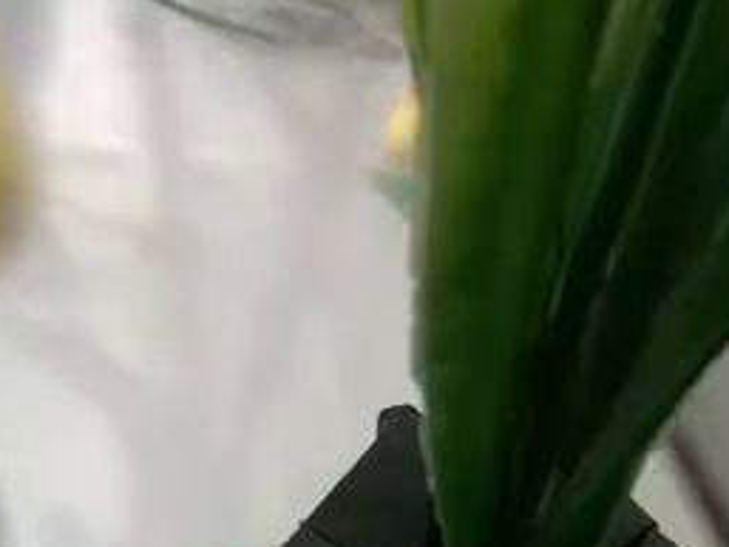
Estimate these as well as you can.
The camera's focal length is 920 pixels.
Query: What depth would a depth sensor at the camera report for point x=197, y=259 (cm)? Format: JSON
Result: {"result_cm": 50.5}
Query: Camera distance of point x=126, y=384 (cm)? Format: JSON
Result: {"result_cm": 43.1}
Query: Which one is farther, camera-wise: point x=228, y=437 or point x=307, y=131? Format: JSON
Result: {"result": "point x=307, y=131"}
